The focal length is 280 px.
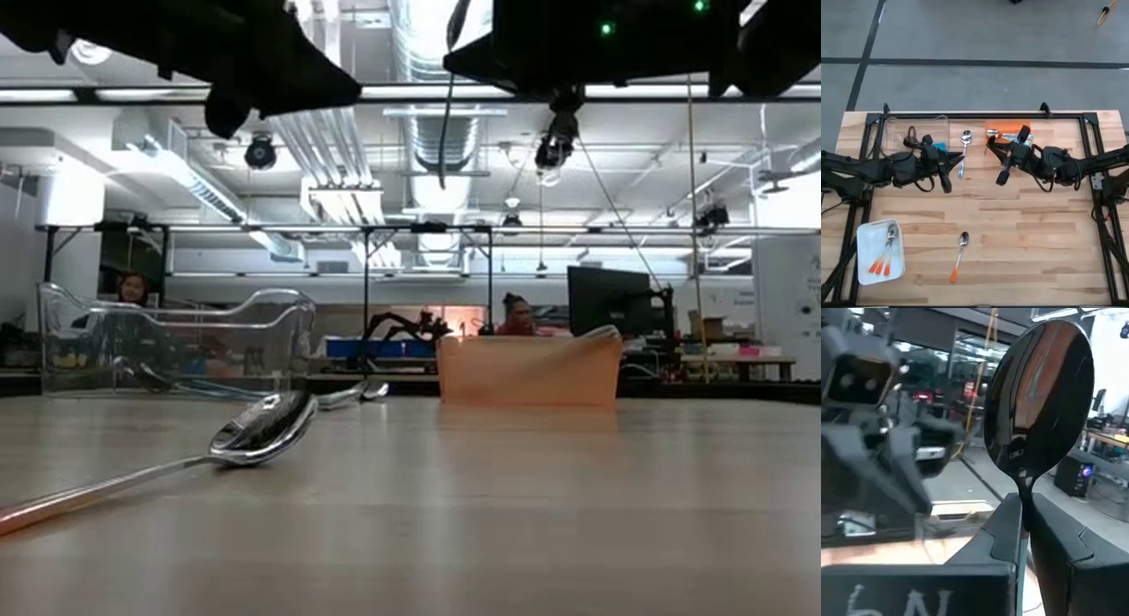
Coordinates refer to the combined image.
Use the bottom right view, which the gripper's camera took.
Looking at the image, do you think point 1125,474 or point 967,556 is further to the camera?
point 1125,474

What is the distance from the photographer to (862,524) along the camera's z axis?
570mm

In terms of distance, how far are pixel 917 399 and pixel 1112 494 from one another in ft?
10.088

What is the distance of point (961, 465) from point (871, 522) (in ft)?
11.513

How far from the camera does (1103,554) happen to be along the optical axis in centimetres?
6.0

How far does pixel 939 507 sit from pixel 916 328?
391.4 cm

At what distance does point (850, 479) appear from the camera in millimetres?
178

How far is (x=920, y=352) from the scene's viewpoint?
4099 mm

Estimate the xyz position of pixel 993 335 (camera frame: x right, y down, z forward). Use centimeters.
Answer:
(31.0, -206.9, 452.5)

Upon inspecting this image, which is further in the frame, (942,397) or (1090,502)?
(942,397)

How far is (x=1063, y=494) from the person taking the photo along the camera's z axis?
138.71 inches

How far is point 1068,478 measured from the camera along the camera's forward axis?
3598 mm

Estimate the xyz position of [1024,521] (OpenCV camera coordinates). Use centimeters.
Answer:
(1.7, 2.0, 9.2)

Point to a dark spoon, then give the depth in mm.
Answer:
(1040, 394), 100 mm

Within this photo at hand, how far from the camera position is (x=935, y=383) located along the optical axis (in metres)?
4.234

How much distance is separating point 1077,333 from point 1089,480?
12.232ft

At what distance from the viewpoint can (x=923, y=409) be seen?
13.858ft

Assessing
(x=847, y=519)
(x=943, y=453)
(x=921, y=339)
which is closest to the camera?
(x=943, y=453)
